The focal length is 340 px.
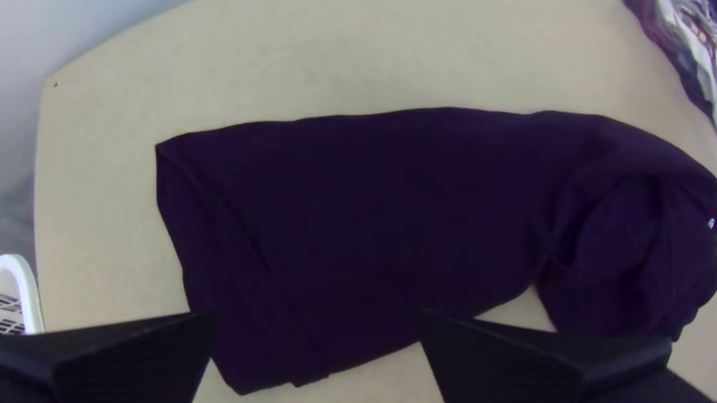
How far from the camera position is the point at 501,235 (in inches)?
8.44

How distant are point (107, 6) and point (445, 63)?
39.4 centimetres

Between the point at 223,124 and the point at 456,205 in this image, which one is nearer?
the point at 456,205

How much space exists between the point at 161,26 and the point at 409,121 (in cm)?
30.2

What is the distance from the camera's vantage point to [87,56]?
0.292 meters

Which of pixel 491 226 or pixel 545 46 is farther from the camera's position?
pixel 545 46

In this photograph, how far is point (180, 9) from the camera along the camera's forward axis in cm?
31.6

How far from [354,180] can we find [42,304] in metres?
0.305

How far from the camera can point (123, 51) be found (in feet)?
0.961

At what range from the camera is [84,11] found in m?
0.260

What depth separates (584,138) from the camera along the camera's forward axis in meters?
0.229

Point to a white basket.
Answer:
(27, 290)

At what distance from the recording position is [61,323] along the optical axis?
0.197 metres

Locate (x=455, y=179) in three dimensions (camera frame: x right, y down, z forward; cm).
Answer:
(6.7, -1.6, 22.8)

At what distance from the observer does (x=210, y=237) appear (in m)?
0.209

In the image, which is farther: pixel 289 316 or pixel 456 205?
pixel 456 205

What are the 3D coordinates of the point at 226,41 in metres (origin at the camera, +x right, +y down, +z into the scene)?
(-0.127, -0.165, 0.297)

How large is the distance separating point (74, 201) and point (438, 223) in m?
0.315
